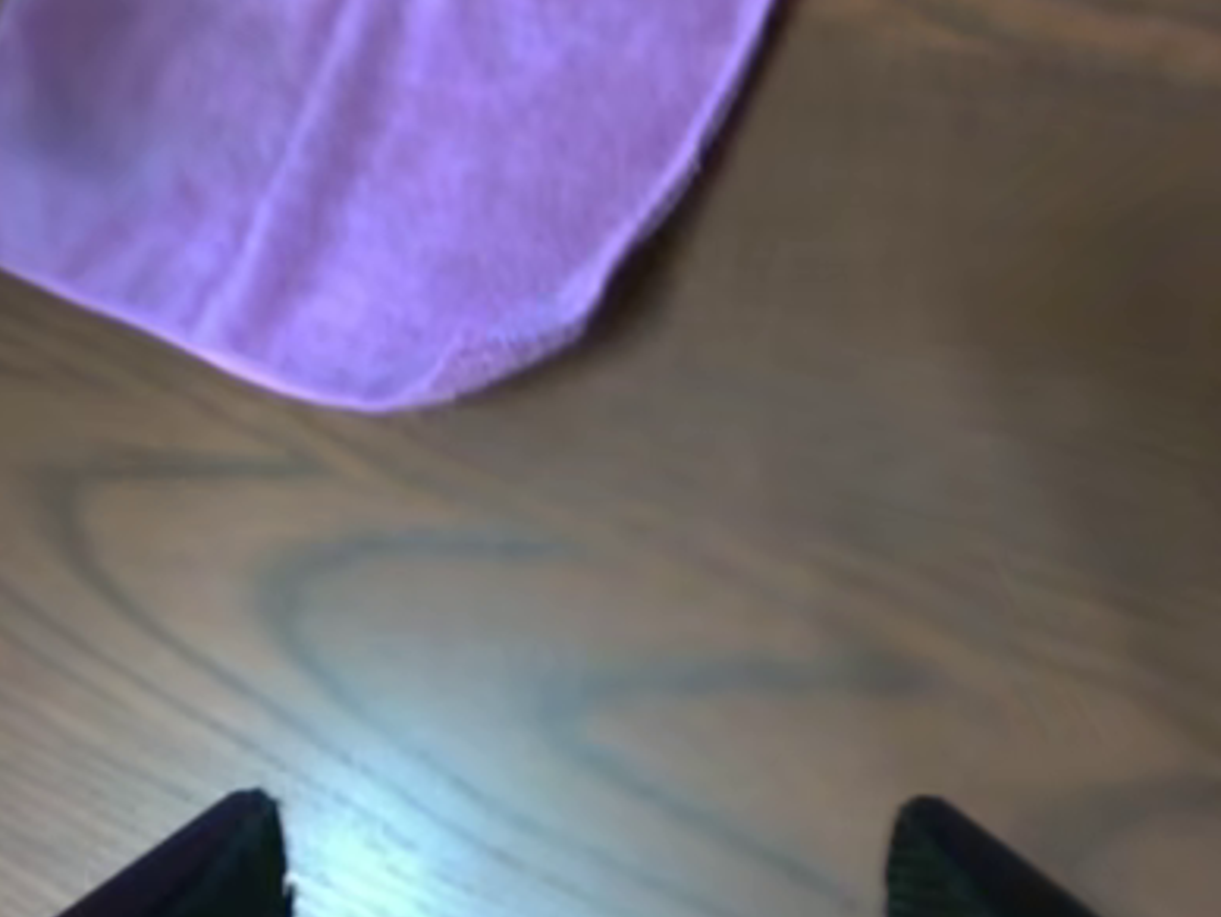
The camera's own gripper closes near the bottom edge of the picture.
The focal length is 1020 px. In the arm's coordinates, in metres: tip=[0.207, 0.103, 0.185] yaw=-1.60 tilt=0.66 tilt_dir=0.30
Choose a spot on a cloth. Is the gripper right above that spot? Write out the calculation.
Cloth: pixel (324, 149)
Spot straight below the gripper: (752, 760)
Gap right in the picture ~ -0.138 m
Gap up in the picture ~ 0.198 m
Picture right, in the arm's axes = (cos(yaw), sin(yaw)) = (cos(-1.60), sin(-1.60)) = (-0.029, -1.000)
Picture up, in the arm's axes = (-sin(yaw), cos(yaw)) = (1.000, -0.029)
Move = gap right * picture right + gap up * picture up = -0.138 * (-0.029, -1.000) + 0.198 * (1.000, -0.029) = (0.202, 0.132) m
Target = tip + move = (0.207, 0.103) + (0.202, 0.132) = (0.409, 0.235) m
Distance to move = sqrt(0.202**2 + 0.132**2) = 0.241 m
Lined up (within 0.02 m)? 0.241 >= 0.02, so no
